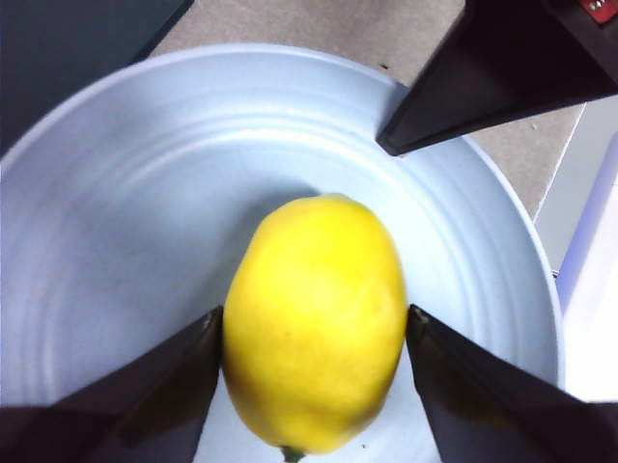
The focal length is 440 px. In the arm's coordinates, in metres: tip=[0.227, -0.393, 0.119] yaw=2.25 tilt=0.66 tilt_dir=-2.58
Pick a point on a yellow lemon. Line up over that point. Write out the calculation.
Yellow lemon: at (314, 319)
Where the gripper would land: (316, 320)
Offset right in the picture ≈ -0.003 m
Offset up in the picture ≈ -0.002 m
Picture right, in the arm's axes = (cos(yaw), sin(yaw)) = (cos(2.25), sin(2.25)) = (-0.628, 0.778)
Picture up, in the arm's axes = (-sin(yaw), cos(yaw)) = (-0.778, -0.628)
Move = offset right × picture right + offset up × picture up = -0.003 × (-0.628, 0.778) + (-0.002) × (-0.778, -0.628) = (0.003, -0.001) m
Goal = tip + move = (0.227, -0.393) + (0.003, -0.001) = (0.230, -0.394) m
Length of the move = √(0.003² + (-0.001)²) = 0.003 m
Lined up before moving (within 0.02 m)? 0.003 < 0.02, so yes
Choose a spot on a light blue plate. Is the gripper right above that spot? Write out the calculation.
Light blue plate: at (126, 193)
Where the gripper would land: (316, 320)
Offset right in the picture ≈ -0.073 m
Offset up in the picture ≈ 0.055 m
Picture right, in the arm's axes = (cos(yaw), sin(yaw)) = (cos(2.25), sin(2.25)) = (-0.628, 0.778)
Picture up, in the arm's axes = (-sin(yaw), cos(yaw)) = (-0.778, -0.628)
Move = offset right × picture right + offset up × picture up = -0.073 × (-0.628, 0.778) + 0.055 × (-0.778, -0.628) = (0.003, -0.091) m
Goal = tip + move = (0.227, -0.393) + (0.003, -0.091) = (0.230, -0.484) m
Length of the move = √(0.003² + (-0.091)²) = 0.091 m
Lined up (within 0.02 m)? 0.091 ≥ 0.02, so no
